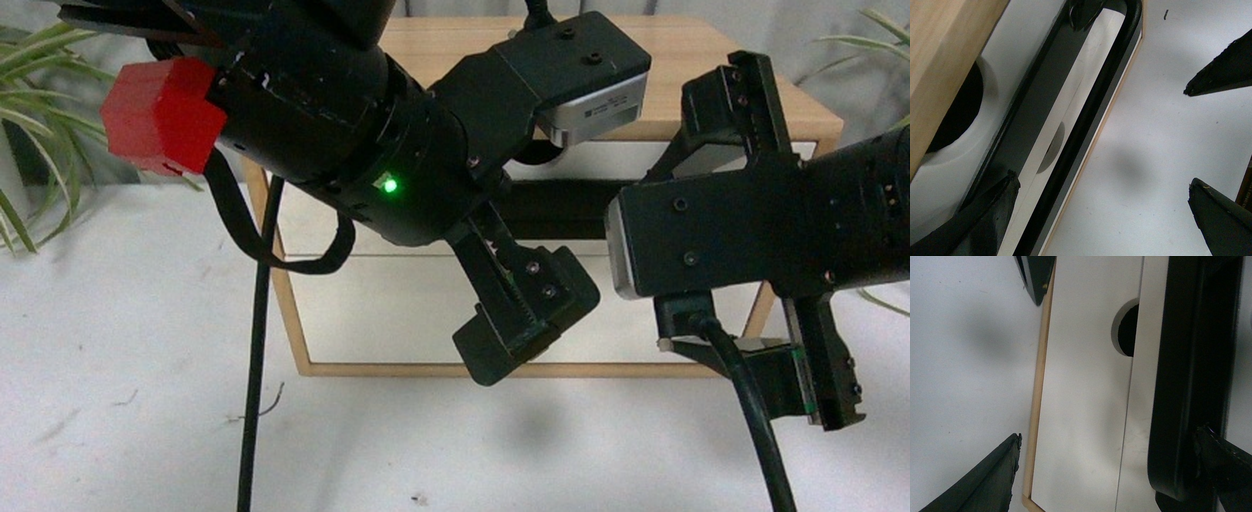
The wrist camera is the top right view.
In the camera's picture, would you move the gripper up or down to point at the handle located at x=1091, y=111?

Up.

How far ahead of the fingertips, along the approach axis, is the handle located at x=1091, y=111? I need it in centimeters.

1.4 centimeters.

